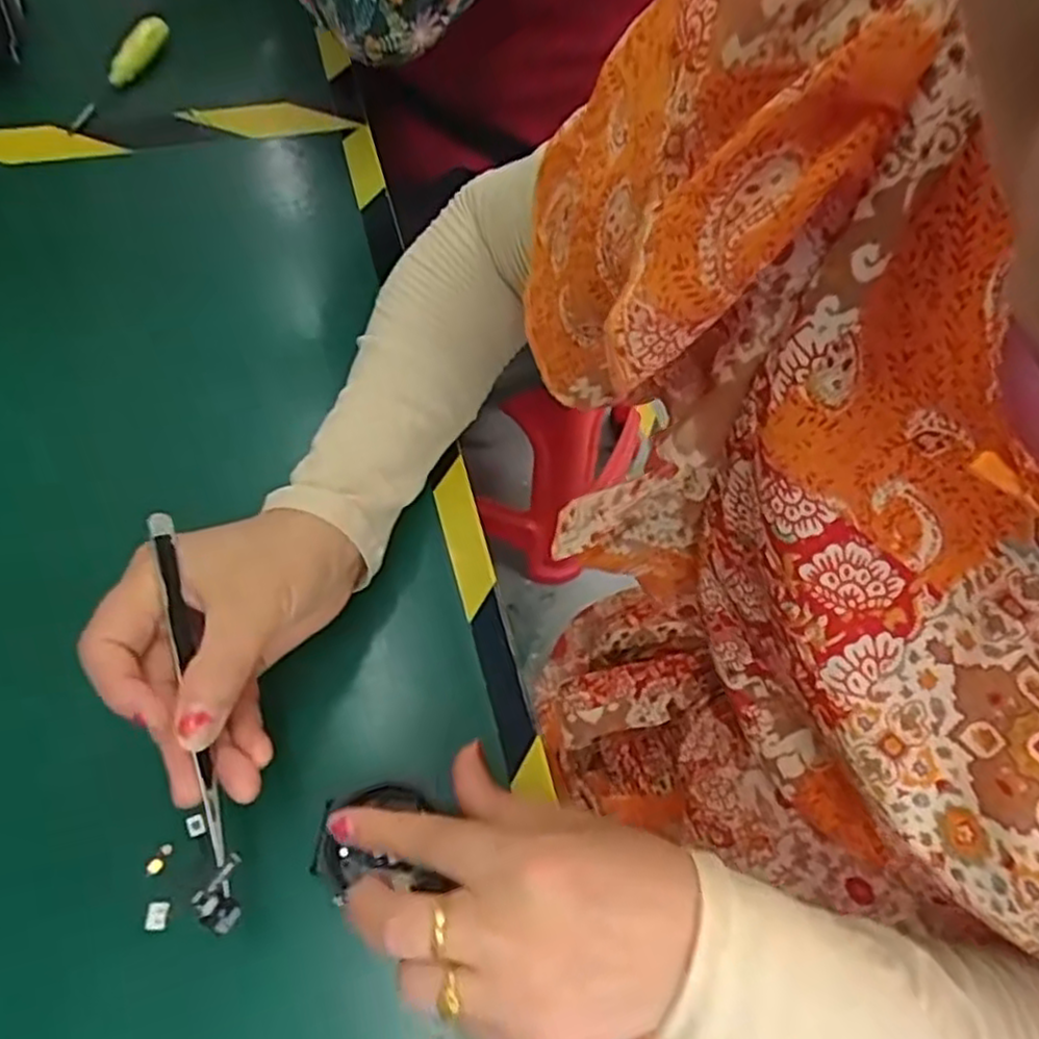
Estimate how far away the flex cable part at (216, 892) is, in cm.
25.0
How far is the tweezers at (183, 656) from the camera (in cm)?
26.7
